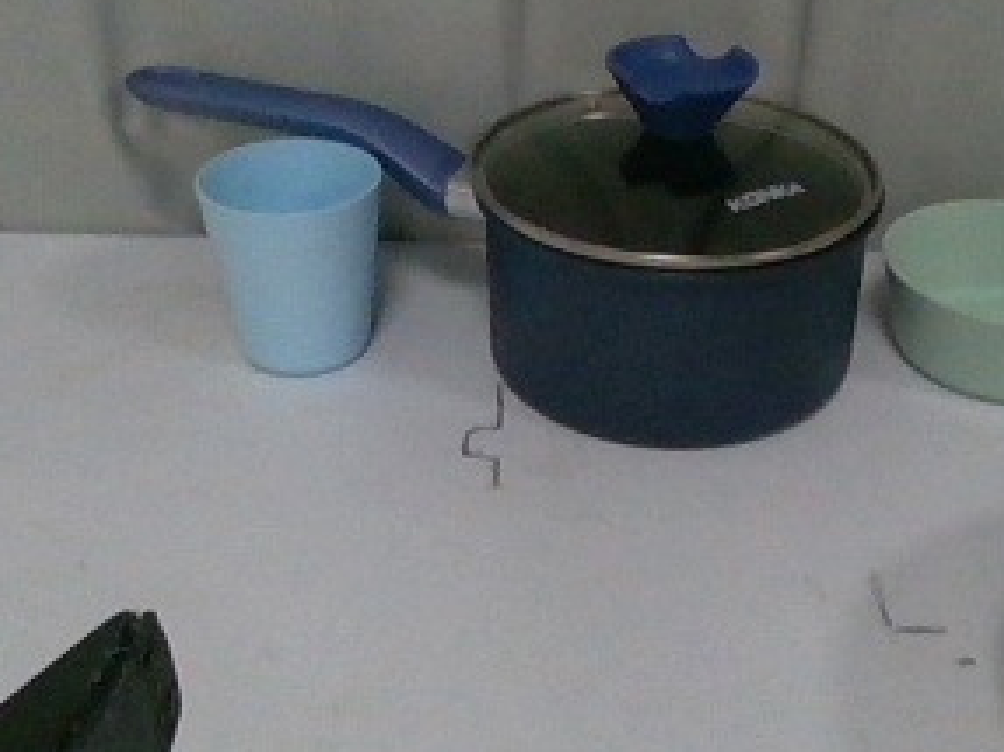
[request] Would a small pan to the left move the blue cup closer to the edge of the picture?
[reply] No
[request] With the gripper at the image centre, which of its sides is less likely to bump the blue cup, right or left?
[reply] Right
